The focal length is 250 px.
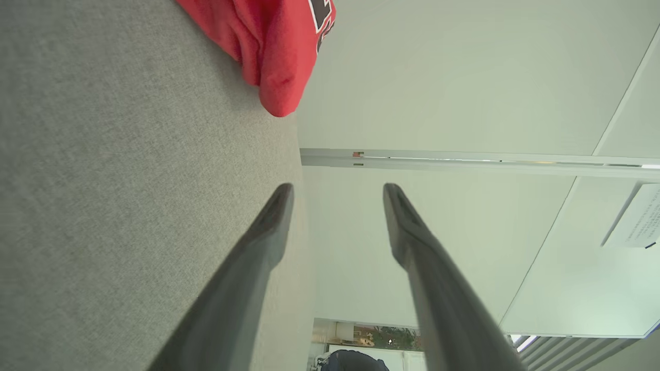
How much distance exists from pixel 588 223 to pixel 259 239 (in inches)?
51.57

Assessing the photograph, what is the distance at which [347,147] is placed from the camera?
87.3cm

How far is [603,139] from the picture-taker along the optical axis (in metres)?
0.74

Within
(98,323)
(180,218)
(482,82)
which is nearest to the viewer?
(98,323)

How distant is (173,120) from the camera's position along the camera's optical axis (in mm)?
177

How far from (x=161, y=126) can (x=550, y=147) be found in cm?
102.1

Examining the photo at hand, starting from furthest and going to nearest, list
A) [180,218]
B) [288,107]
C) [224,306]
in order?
[288,107], [180,218], [224,306]

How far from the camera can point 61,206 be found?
11.8 cm

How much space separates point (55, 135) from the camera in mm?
112

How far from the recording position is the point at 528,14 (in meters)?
0.60

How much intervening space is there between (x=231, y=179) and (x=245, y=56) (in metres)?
0.12

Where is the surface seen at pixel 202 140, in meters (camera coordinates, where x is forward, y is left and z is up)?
(0.207, 0.105, 0.030)

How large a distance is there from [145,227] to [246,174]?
127mm

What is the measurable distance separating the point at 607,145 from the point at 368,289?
3.559 feet

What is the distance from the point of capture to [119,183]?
14.4 cm

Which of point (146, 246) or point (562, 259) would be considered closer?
point (146, 246)

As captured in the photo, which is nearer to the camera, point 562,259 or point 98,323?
point 98,323

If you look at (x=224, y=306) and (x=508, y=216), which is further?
(x=508, y=216)

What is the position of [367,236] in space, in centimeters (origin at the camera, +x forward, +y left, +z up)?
(108.8, -16.4, -25.7)

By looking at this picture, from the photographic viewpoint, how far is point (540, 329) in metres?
1.28

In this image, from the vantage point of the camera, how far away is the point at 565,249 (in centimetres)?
98.9

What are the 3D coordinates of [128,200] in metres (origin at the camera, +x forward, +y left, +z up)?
(0.150, 0.122, -0.014)

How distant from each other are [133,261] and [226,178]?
0.10 meters
